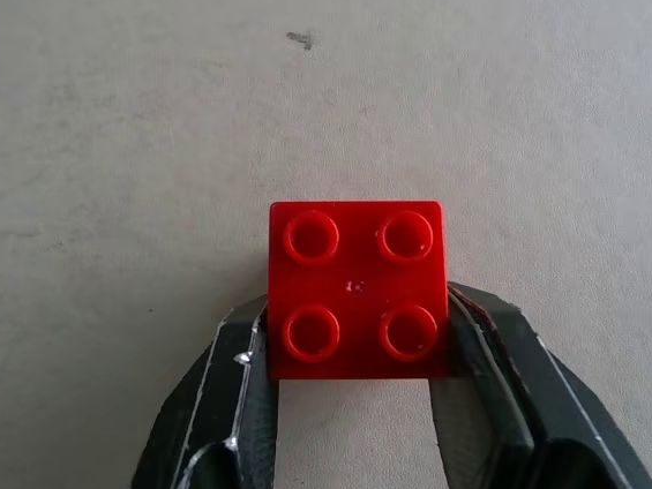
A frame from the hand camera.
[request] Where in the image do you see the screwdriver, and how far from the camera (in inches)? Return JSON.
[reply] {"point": null, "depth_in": null}
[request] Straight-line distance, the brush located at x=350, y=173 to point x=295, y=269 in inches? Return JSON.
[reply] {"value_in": null}
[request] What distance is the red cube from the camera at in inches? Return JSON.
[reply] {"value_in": 3.1}
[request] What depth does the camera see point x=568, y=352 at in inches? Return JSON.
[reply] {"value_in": 4.1}
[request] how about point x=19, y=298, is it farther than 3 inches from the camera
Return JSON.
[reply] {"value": true}
